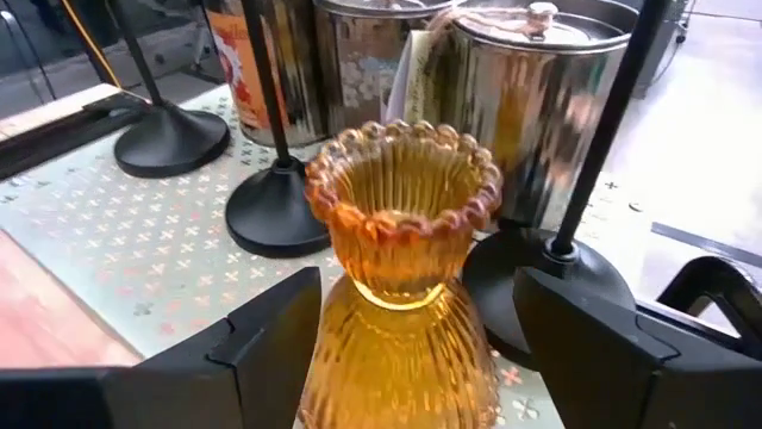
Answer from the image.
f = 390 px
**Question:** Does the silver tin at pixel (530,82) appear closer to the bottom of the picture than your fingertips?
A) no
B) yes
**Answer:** A) no

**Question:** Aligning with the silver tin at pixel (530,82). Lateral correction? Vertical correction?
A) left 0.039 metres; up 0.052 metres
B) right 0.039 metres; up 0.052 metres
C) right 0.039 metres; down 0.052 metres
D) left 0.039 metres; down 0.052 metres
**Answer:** B) right 0.039 metres; up 0.052 metres

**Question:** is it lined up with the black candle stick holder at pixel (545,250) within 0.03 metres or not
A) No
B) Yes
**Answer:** A) No

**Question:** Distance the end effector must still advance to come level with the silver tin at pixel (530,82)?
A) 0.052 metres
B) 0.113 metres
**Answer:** A) 0.052 metres

